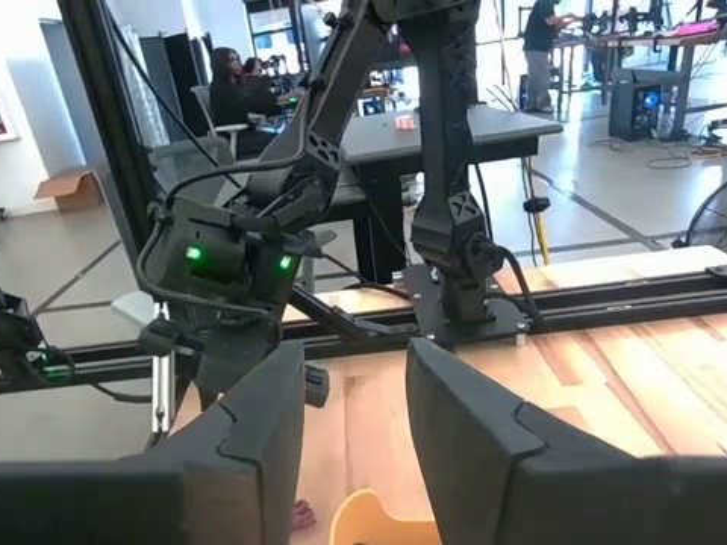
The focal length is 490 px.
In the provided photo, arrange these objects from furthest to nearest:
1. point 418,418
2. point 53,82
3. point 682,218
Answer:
point 53,82 > point 682,218 > point 418,418

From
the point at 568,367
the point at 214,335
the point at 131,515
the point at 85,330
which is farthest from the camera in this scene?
the point at 85,330

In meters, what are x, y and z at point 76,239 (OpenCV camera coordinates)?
(-2.569, -0.292, 4.112)

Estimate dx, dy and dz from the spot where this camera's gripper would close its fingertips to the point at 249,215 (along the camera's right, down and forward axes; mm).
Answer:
(-97, -68, 300)

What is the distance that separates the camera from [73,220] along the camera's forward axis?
4697mm

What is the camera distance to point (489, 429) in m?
0.070

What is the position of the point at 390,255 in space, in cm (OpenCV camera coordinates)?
(5.6, -4.0, 113.4)

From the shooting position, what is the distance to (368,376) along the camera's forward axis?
1.913 ft

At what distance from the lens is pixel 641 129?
445.7 centimetres

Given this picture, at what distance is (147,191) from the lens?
0.513 meters

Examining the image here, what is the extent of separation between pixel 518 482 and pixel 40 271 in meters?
4.256

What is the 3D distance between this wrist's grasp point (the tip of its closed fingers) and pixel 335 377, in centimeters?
48.9

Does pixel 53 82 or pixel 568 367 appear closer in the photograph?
pixel 568 367

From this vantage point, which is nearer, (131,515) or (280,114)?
(131,515)

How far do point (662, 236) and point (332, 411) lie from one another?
277.8 cm

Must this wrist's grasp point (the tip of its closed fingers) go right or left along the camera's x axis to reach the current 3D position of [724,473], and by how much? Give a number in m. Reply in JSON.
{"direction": "right", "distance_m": 0.028}

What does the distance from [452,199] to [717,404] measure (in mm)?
319

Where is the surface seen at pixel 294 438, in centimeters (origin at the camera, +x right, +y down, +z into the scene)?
(-1.1, 2.7, 7.8)

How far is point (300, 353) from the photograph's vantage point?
9.6 cm

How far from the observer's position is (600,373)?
0.549m

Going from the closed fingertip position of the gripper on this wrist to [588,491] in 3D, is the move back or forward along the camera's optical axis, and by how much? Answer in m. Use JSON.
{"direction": "back", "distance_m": 0.059}

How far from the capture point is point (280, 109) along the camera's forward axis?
11.267ft

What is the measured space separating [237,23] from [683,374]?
4.792m

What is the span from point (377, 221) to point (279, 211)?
69.8 centimetres

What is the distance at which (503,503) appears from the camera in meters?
0.067

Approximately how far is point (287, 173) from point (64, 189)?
211.88 inches

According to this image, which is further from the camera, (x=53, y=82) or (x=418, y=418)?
(x=53, y=82)
